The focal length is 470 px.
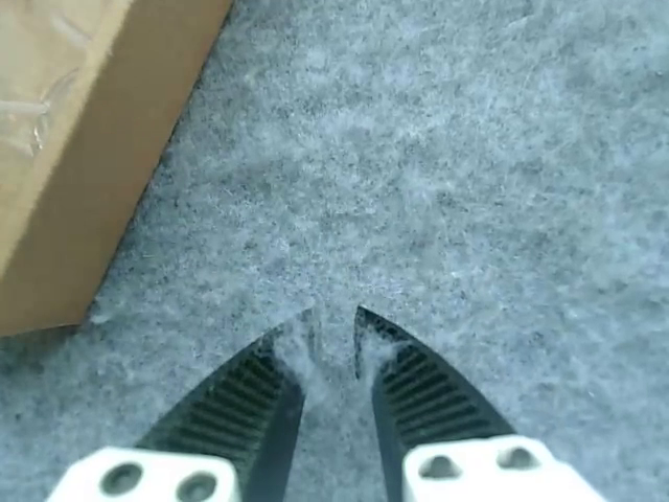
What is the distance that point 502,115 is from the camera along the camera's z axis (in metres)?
0.132

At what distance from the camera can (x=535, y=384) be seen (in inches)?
4.93

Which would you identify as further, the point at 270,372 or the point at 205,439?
the point at 270,372

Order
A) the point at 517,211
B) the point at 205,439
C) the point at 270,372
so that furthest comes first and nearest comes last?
the point at 517,211
the point at 270,372
the point at 205,439

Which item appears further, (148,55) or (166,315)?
(166,315)

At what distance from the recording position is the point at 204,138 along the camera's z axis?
14.6 centimetres

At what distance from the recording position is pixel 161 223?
0.478ft

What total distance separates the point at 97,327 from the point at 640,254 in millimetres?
156

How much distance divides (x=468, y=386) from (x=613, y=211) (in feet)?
0.217

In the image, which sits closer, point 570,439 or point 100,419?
point 570,439

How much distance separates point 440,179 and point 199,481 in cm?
9.6

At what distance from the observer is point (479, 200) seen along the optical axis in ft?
0.430

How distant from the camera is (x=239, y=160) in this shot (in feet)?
0.469

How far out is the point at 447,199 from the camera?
0.433 feet

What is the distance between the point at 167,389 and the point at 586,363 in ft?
0.386

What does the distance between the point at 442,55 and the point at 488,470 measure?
0.109 metres

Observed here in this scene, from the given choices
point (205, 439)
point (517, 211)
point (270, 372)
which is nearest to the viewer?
point (205, 439)

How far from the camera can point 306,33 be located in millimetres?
143

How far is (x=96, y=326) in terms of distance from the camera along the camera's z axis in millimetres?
147

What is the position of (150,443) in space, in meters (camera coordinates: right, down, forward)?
(-0.032, 0.034, 0.083)

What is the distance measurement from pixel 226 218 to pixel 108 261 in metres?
0.039

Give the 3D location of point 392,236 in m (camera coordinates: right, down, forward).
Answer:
(0.017, -0.004, 0.134)

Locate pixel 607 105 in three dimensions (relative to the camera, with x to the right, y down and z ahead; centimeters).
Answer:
(7.4, -3.9, 12.7)
